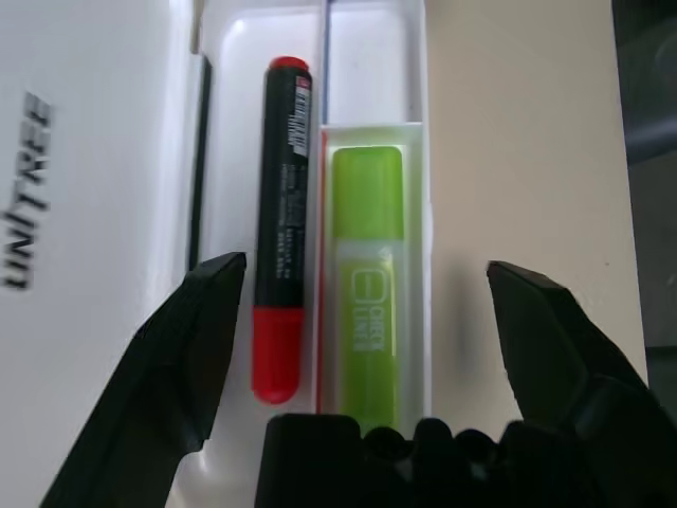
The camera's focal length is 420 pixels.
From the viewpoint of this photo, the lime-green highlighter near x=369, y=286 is 6 in away.
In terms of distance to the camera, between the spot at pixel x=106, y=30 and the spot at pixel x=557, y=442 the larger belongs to the spot at pixel x=106, y=30.
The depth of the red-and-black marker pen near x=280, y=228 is 6 in.
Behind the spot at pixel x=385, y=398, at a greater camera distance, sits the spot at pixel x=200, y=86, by 1 in.
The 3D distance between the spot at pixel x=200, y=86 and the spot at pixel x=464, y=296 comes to 5 in.
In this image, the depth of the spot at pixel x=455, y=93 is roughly 6 in.
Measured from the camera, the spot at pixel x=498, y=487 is 2 in away.
